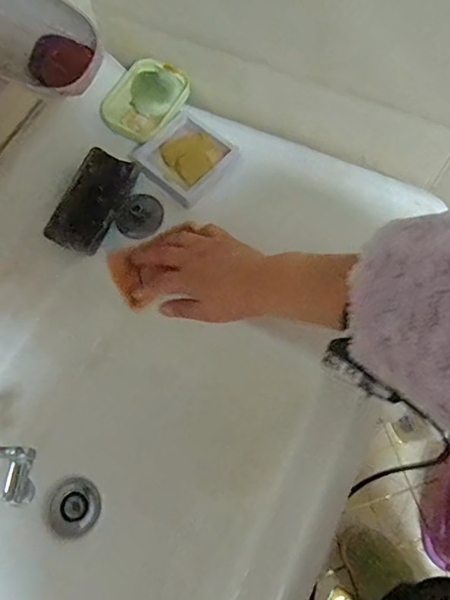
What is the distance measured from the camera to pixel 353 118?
0.516 meters

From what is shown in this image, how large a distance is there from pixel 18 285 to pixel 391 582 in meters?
1.055

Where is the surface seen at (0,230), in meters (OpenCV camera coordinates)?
(-0.241, -0.075, 0.513)

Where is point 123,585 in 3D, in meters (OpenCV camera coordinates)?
(-0.106, 0.298, 0.500)

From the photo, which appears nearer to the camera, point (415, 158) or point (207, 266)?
point (207, 266)

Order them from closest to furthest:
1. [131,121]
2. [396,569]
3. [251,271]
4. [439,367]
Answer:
1. [439,367]
2. [251,271]
3. [131,121]
4. [396,569]

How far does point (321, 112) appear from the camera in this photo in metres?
0.528

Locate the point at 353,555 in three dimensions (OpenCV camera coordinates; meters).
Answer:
(0.301, 0.601, 1.123)

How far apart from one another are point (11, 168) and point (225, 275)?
0.887 ft

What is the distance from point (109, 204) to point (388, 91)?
0.308 metres

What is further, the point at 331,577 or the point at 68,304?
the point at 331,577

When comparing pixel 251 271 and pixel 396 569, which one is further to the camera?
pixel 396 569

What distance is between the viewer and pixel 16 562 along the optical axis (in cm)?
52.1

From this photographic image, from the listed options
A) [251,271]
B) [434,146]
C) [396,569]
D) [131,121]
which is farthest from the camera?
[396,569]

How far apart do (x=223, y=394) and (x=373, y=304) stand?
0.253 m

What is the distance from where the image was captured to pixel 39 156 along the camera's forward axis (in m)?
0.532

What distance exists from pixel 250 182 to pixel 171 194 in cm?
8.9

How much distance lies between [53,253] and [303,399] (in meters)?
0.313

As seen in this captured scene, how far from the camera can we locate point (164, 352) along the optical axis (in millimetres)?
542

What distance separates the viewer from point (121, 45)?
579 millimetres

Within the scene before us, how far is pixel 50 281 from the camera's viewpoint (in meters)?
0.527

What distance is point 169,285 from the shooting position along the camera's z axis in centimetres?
46.9

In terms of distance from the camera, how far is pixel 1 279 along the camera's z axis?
20.24 inches
